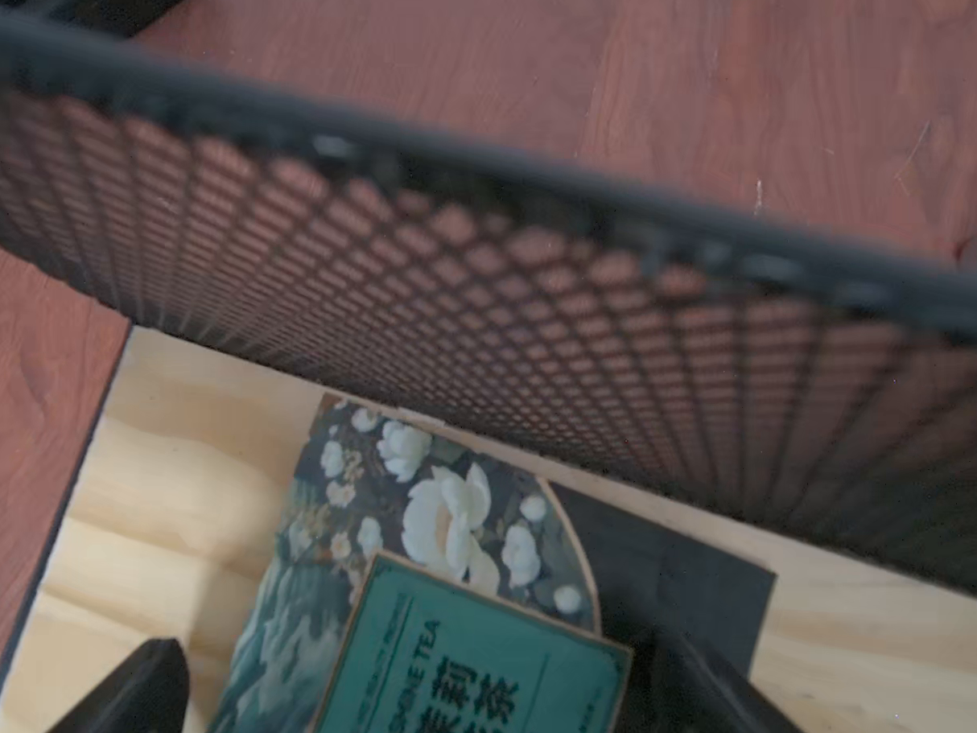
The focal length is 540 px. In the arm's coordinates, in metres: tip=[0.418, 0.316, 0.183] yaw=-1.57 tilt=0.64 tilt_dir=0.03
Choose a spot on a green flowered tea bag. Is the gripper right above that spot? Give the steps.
Green flowered tea bag: pixel (463, 709)
Where the gripper would land: (432, 674)
Error right in the picture ≈ 0.006 m
Error up in the picture ≈ -0.003 m
Picture right, in the arm's axes = (cos(yaw), sin(yaw)) = (cos(-1.57), sin(-1.57)) = (0.001, -1.000)
Picture up, in the arm's axes = (-sin(yaw), cos(yaw)) = (1.000, 0.001)
Move = error right · picture right + error up · picture up = 0.006 · (0.001, -1.000) + (-0.003) · (1.000, 0.001) = (-0.003, -0.006) m
New position = tip + move = (0.418, 0.316) + (-0.003, -0.006) = (0.415, 0.310) m
Length of the move = √((-0.003)² + (-0.006)²) = 0.007 m
Lined up (within 0.02 m)? 0.007 < 0.02, so yes
